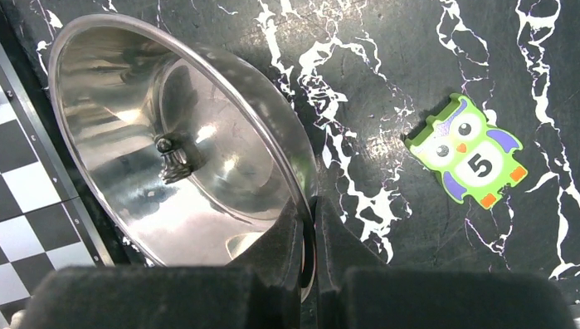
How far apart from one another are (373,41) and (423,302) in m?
0.220

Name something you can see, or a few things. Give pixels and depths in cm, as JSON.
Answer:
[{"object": "steel bowl", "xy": [221, 132], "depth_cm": 18.2}]

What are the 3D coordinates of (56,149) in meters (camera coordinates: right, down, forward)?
(-0.163, -0.011, 0.261)

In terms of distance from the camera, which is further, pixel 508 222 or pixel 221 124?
pixel 508 222

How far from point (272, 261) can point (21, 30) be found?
0.272 m

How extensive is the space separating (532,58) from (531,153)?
6.3 cm

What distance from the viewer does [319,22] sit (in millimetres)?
228

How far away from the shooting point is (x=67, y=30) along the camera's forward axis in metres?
0.131

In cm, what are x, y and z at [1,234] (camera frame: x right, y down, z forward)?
(-21.6, 5.3, 28.3)

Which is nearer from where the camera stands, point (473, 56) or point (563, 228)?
point (473, 56)

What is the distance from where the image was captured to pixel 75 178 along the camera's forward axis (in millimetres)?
270

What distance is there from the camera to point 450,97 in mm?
228

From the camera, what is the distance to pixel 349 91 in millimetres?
237

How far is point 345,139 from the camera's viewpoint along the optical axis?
247 millimetres

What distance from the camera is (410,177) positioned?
249 mm

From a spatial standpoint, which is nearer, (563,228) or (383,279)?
(383,279)

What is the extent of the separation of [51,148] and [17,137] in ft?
0.075

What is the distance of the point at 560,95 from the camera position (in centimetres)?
22.0
